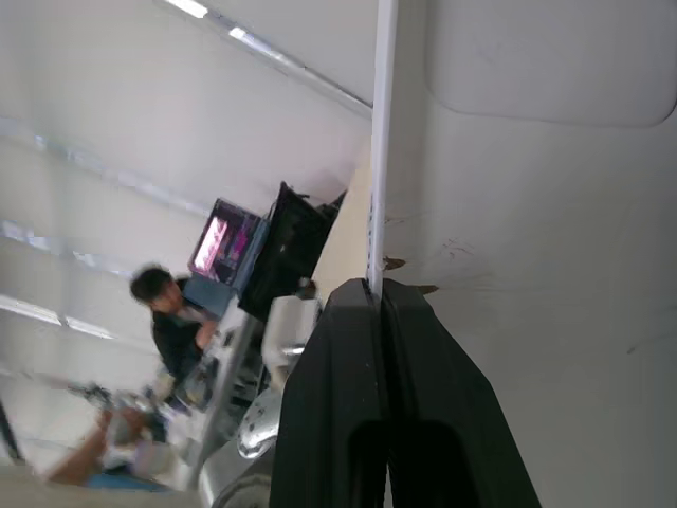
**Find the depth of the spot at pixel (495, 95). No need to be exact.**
About 5 in.

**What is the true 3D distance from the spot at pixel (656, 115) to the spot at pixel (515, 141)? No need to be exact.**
About 2 in.

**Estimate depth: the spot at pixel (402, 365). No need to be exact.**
About 3 in.

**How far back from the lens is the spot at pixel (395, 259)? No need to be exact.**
About 4 in.

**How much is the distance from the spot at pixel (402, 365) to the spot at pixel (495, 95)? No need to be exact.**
About 4 in.

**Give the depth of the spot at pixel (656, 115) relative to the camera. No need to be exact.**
About 5 in.

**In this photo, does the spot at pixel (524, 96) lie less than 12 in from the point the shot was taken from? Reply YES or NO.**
YES.

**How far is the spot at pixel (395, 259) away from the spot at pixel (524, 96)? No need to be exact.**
About 3 in.

